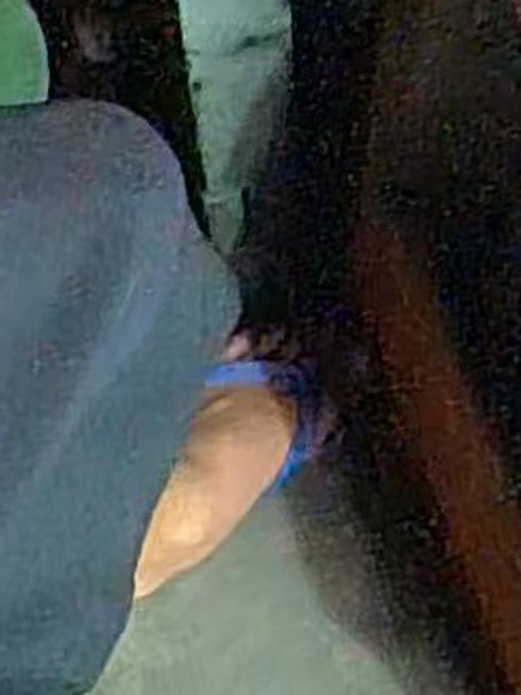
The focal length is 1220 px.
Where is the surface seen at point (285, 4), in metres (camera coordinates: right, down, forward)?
(0.013, -0.180, 0.621)

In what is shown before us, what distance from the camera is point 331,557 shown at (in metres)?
0.86

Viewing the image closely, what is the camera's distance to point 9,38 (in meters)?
0.68

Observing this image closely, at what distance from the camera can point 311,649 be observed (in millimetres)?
846

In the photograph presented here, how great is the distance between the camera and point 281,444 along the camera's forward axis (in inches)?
32.52

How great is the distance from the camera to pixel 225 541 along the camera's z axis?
2.825 feet

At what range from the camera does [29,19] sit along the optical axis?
26.43 inches

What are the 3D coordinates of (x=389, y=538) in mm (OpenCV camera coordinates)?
(87, 126, 856)

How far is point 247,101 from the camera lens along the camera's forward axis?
2.282 ft

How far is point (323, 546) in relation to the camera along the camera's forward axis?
860mm

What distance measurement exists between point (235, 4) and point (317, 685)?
0.46m

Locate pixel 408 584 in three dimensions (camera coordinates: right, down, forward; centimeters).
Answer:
(9.8, 15.5, 85.0)

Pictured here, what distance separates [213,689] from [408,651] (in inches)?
5.13

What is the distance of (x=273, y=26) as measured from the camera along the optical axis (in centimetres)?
63.8
